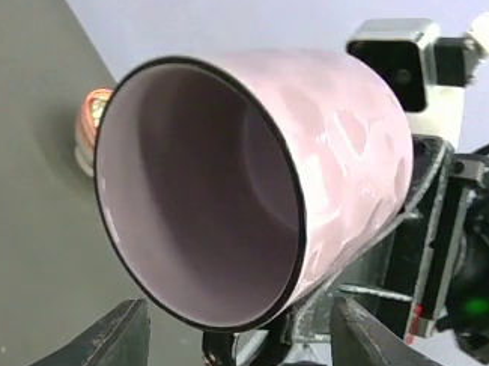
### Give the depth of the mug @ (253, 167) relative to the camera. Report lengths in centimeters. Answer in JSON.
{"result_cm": 24.0}

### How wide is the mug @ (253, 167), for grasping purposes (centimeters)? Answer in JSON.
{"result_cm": 10.8}

